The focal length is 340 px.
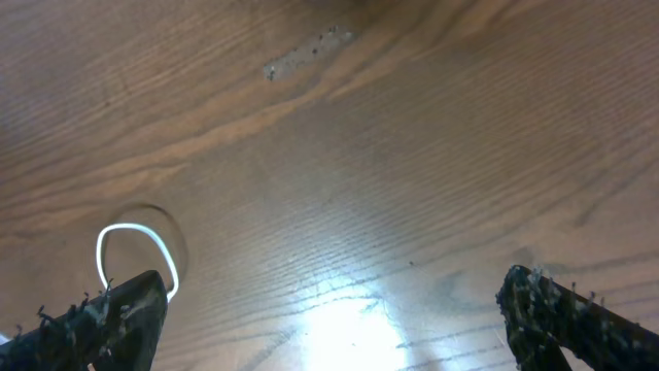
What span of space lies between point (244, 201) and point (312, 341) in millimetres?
146

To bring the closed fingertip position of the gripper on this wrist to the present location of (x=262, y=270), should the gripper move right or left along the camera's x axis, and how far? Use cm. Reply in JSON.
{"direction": "left", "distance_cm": 6.0}

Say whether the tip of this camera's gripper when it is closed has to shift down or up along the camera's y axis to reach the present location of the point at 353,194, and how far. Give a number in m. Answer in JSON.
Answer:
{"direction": "up", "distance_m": 0.026}

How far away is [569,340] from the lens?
0.070m

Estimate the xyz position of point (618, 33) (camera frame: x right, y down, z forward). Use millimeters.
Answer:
(226, -116, 256)

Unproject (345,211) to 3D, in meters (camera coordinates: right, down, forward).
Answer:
(0.017, 0.025, 0.298)

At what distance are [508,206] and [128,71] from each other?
14.29 inches

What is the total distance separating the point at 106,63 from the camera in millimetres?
314

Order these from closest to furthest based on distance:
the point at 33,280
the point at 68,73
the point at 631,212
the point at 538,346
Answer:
the point at 538,346
the point at 631,212
the point at 68,73
the point at 33,280

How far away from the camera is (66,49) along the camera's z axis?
1.044 feet

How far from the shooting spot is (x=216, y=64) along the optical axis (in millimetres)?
300

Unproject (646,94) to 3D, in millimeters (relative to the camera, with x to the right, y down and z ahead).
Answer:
(249, -69, 258)

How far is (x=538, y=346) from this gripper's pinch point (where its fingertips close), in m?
0.054

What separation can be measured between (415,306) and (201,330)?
8.19 inches

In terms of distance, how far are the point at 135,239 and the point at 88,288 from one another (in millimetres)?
78

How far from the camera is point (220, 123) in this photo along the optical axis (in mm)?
305

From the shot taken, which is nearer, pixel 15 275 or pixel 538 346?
pixel 538 346

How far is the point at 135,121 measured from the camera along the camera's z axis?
31.6 cm

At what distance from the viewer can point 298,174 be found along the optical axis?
0.984 ft

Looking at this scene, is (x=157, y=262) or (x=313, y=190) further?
(x=157, y=262)

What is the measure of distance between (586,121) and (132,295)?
32.4cm

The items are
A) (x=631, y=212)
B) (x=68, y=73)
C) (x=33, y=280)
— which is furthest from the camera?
(x=33, y=280)

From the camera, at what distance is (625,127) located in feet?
0.858

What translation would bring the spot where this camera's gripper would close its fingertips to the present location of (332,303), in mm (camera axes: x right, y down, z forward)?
(5, 75, 212)

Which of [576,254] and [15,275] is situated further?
[15,275]

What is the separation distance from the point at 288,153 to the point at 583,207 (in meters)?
0.250

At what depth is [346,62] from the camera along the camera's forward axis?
28.5 centimetres
